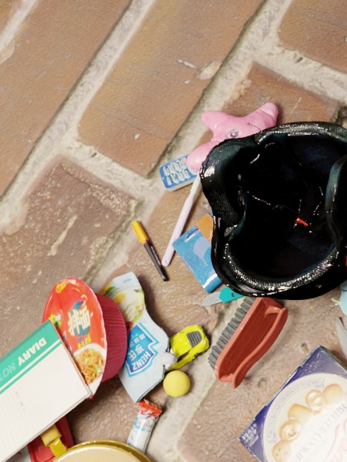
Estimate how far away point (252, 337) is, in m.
1.03
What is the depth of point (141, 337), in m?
1.10
